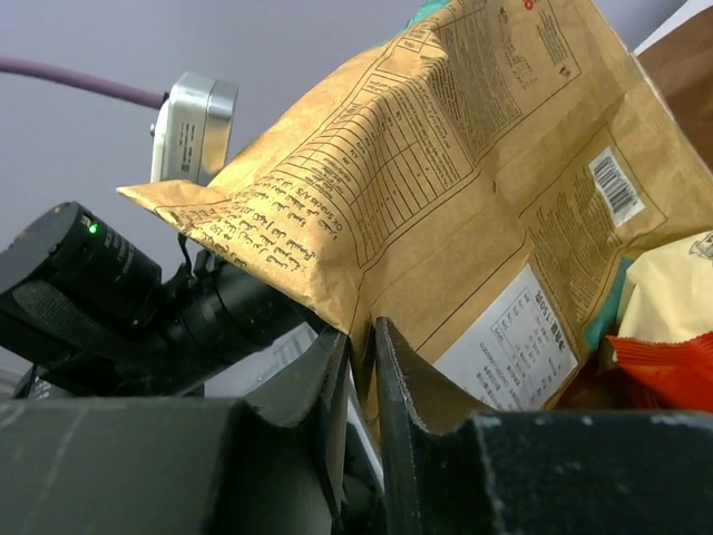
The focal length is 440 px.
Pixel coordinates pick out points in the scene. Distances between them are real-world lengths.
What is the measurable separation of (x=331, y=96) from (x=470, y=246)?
3.12 inches

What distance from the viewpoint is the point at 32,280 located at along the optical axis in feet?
0.596

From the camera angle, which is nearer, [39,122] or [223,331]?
[223,331]

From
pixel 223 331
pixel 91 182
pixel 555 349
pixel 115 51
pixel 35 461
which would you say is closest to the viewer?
pixel 35 461

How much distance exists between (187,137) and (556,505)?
0.187m

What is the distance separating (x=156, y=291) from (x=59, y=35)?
1.075ft

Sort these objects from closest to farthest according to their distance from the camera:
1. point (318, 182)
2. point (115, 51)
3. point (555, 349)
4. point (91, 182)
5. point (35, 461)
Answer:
1. point (35, 461)
2. point (318, 182)
3. point (555, 349)
4. point (115, 51)
5. point (91, 182)

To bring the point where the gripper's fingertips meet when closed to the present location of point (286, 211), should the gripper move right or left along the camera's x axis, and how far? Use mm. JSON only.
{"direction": "left", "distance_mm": 23}

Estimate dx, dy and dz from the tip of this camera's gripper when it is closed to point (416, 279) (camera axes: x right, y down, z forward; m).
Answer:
(0.020, -0.016, 0.013)

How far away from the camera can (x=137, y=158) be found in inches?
18.52

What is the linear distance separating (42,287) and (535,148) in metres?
0.229

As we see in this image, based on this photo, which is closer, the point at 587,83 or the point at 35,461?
the point at 35,461

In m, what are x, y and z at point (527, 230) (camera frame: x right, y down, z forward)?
(0.074, -0.020, 0.200)

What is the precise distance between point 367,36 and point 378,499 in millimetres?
514

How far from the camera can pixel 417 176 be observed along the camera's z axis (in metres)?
0.165

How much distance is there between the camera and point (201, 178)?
189mm

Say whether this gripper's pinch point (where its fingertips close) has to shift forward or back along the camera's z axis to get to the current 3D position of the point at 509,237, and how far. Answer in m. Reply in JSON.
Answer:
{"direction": "forward", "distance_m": 0.040}

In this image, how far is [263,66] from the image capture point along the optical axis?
470mm

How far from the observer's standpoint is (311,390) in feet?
0.275

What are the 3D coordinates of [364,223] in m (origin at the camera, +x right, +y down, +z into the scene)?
(0.000, -0.017, 0.148)

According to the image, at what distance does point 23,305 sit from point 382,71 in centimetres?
17.9

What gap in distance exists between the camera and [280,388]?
0.085m

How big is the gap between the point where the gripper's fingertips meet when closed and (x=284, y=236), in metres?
0.041

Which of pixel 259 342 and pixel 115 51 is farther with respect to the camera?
pixel 115 51

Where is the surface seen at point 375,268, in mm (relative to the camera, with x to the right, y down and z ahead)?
(4, -2, 151)

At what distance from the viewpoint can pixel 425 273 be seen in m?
0.164

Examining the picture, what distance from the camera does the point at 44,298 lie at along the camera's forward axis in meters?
0.187
